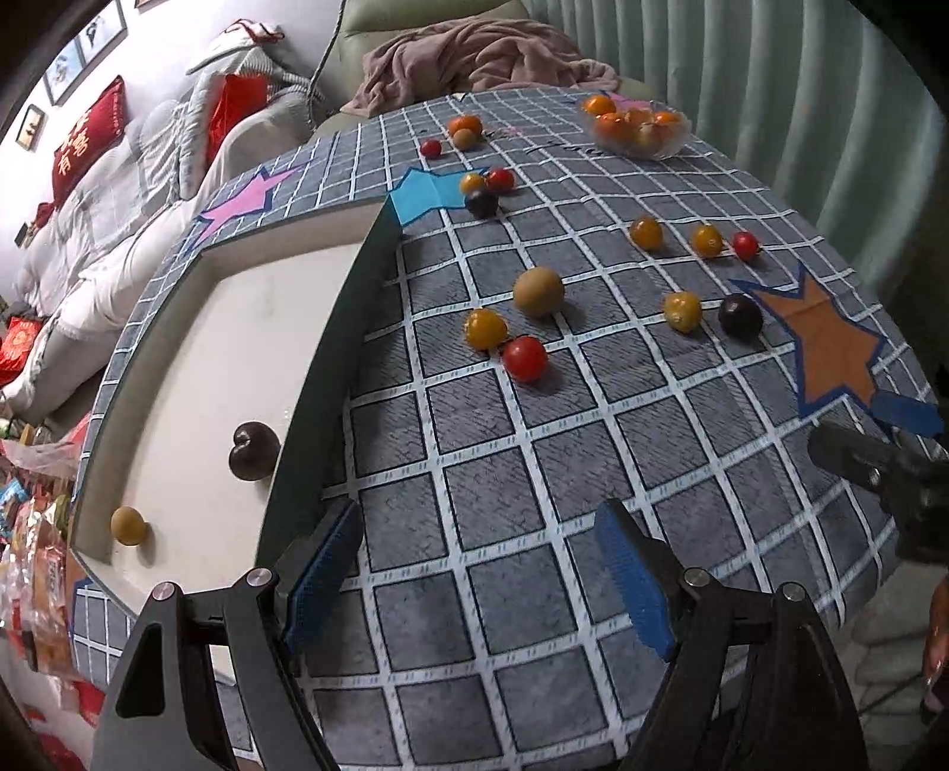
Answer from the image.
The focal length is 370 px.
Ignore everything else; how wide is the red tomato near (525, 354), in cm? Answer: About 2.0 centimeters.
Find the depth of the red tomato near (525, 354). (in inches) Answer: About 6.3 inches.
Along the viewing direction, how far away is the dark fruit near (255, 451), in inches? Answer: About 5.7 inches.
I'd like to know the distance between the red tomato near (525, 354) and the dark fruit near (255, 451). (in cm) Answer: About 13.1 centimeters.
